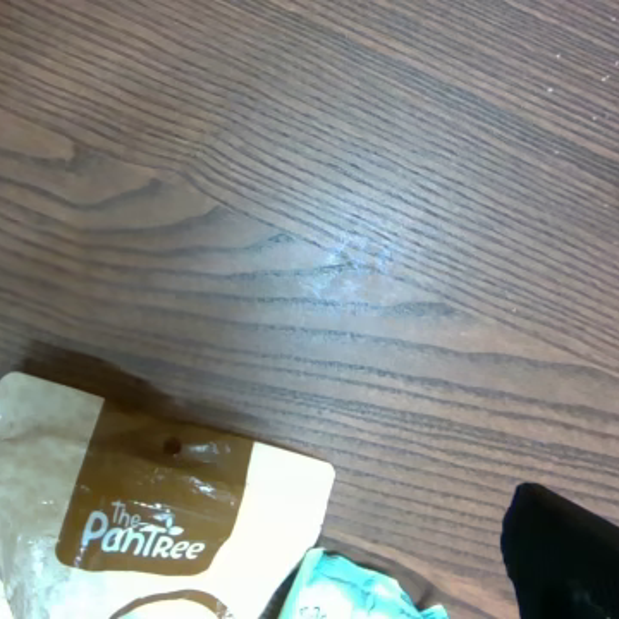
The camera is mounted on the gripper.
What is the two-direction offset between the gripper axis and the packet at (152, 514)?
The gripper should go 32 millimeters to the left and 103 millimeters down.
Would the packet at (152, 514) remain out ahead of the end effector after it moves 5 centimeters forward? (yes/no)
Yes
